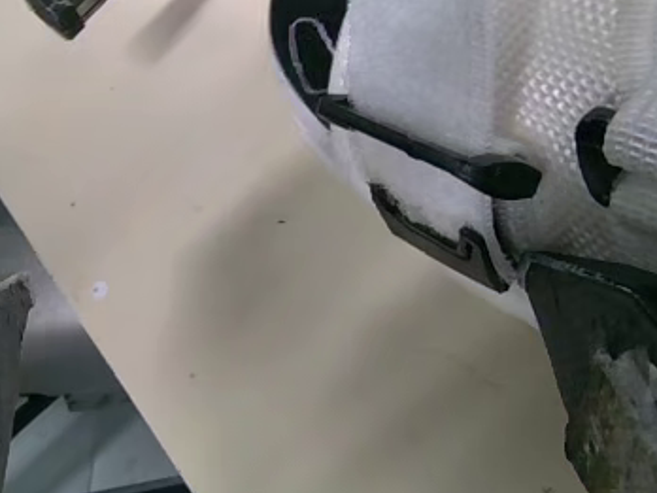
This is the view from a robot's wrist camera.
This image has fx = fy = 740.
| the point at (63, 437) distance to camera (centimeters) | 89.3 |
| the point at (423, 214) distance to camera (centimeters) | 11.1 |
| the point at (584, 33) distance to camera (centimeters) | 8.6 |
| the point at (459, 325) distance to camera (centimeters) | 13.8 |
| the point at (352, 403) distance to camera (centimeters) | 14.0 |
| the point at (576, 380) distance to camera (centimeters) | 9.0 |
